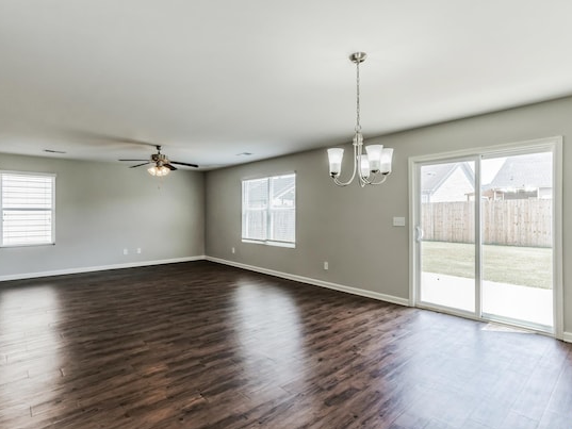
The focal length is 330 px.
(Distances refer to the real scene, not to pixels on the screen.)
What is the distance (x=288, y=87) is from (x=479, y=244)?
2.94m

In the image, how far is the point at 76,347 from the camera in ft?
10.4

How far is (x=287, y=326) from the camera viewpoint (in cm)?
382

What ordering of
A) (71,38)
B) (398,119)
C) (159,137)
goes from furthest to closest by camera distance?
(159,137), (398,119), (71,38)

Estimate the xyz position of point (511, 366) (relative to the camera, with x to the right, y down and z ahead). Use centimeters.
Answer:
(189, 127, 286)

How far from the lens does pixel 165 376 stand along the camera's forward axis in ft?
8.71

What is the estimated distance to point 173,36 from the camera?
2139 millimetres

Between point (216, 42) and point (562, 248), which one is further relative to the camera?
point (562, 248)

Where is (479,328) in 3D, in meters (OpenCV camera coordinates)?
(2.16, 1.27, 3.80)

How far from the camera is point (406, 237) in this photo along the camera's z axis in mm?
4683

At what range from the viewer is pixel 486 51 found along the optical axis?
2405 mm

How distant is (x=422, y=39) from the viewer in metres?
2.23

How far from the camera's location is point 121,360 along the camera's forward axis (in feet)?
9.63

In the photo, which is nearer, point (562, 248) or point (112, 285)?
point (562, 248)

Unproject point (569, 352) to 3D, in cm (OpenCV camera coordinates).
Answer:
(259, 127, 314)

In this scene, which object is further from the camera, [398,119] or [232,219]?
[232,219]

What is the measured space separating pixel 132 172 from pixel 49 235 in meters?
2.14

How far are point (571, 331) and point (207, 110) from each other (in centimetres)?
439

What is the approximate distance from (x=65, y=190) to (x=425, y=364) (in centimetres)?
719

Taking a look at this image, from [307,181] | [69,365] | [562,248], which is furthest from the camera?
[307,181]

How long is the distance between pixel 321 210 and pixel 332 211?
272 mm

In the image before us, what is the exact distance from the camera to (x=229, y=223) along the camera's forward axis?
26.8 feet

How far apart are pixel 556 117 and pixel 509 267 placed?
5.45 feet
